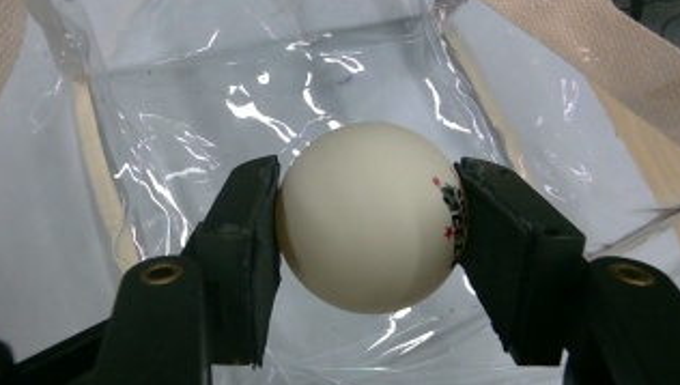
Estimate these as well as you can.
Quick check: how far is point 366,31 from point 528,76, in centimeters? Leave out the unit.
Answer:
12.3
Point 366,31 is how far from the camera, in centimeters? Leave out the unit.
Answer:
31.3
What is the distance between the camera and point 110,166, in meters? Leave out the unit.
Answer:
0.243
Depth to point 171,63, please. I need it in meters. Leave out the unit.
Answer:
0.273
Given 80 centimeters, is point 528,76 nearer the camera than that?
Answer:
Yes
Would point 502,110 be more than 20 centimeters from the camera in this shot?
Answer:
Yes
